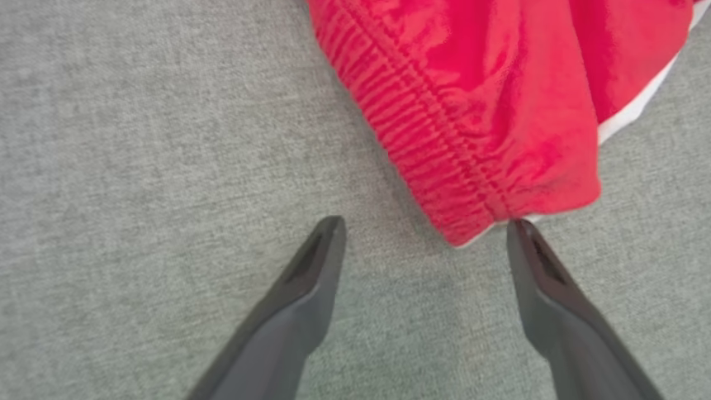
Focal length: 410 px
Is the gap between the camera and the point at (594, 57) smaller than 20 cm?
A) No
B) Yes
B

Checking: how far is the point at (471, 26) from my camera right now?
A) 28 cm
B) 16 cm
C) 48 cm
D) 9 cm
D

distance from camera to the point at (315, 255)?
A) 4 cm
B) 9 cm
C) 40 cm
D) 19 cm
B

